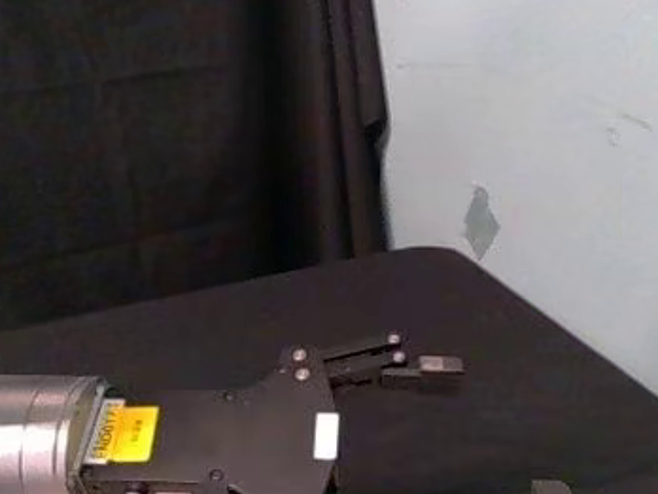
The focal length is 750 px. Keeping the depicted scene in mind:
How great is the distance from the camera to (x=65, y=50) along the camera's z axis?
761 millimetres

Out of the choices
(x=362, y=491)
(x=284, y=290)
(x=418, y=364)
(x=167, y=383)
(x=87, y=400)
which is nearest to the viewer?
(x=87, y=400)

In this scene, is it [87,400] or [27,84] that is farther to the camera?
[27,84]

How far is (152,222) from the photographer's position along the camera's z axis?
0.847m

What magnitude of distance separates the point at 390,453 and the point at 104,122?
50.1cm

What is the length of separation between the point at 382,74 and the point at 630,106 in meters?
0.419

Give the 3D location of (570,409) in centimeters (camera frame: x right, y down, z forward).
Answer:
(16.3, 11.0, 49.6)

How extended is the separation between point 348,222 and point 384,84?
17.3cm

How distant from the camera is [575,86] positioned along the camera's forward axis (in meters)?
0.543

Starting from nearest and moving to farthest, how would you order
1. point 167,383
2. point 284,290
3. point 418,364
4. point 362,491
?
point 418,364 < point 362,491 < point 167,383 < point 284,290

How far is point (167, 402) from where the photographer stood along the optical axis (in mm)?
294

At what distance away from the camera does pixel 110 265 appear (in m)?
0.835

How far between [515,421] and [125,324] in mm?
360

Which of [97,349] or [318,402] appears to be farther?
[97,349]

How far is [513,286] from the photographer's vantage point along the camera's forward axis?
68.7cm

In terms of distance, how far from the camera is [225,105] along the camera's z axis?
0.860 m

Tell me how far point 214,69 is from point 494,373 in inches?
19.14

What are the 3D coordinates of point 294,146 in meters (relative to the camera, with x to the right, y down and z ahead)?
(-0.042, -0.120, 0.905)

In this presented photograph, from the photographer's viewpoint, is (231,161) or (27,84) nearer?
(27,84)

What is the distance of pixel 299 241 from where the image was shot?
949 mm

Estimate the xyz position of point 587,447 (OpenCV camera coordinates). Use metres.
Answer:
(0.162, 0.126, 0.458)

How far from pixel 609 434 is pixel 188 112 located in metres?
0.570

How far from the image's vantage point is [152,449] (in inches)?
10.96
